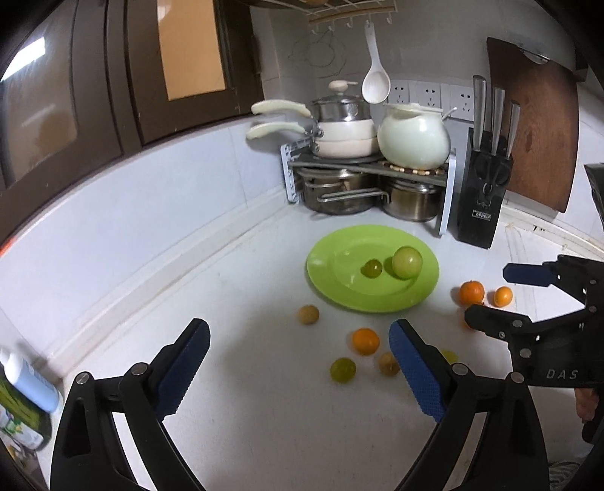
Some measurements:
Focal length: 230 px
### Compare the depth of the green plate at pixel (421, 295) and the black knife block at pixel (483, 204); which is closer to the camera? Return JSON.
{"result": "green plate"}

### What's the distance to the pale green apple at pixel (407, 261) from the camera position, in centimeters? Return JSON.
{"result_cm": 32.1}

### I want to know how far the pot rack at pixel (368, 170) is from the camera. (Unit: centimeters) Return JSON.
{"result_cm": 43.4}

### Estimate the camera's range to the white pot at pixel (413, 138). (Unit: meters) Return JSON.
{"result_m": 0.343}

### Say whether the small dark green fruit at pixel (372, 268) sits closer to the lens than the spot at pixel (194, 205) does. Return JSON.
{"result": true}

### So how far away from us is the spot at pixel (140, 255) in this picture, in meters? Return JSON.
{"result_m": 0.359}

